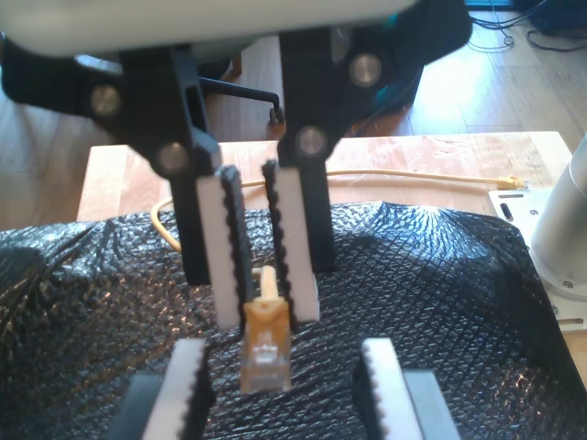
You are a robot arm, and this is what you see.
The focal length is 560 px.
Where along the depth axis is pixel (567, 121), counting from the camera? Give it in m. Roughly is fine. Answer: 2.0 meters
Pixel (48, 169) vs pixel (422, 277): is the first one farther from the camera? Write 1 for yes and 0 for no. Answer: 1
In three-dimensional space, how far apart are pixel (441, 303) and pixel (175, 149)? Give it in m. Roughly is fine. Answer: 0.4 meters
Estimate the extra distance from the camera to pixel (500, 72) compared with pixel (175, 149). Give it in m. Roughly is fine. Answer: 2.1 meters
Depth-wise, pixel (441, 303) or pixel (498, 71): which comes first? Answer: pixel (441, 303)
Measure pixel (498, 71) to pixel (567, 121), straight line. Give it in m. Roughly is fine. Answer: 0.3 meters
